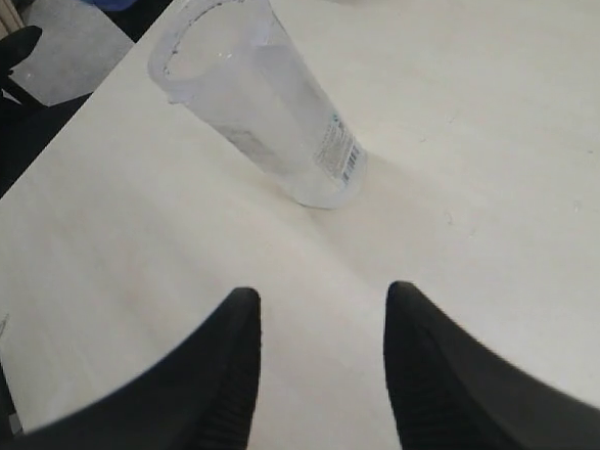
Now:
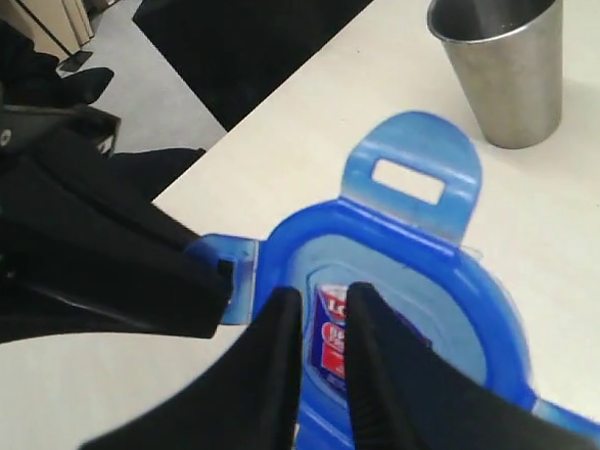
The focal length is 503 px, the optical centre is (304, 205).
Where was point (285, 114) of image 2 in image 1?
hidden
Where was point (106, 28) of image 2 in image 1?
[35, 18]
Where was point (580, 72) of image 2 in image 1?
out of view
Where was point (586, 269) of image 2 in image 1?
[386, 55]
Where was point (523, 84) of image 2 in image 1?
out of view
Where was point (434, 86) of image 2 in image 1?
out of view
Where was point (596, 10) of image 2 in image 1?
out of view
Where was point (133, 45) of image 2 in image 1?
[66, 30]
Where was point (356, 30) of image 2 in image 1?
out of view
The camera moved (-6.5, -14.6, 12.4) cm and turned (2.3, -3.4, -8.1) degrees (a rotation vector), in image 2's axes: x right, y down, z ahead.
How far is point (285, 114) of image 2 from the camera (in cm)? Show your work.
In image 1: hidden, so can't triangulate
Depth ≈ 58.1 cm
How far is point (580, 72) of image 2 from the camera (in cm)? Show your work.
In image 1: out of view, so can't triangulate
Depth ≈ 42.5 cm
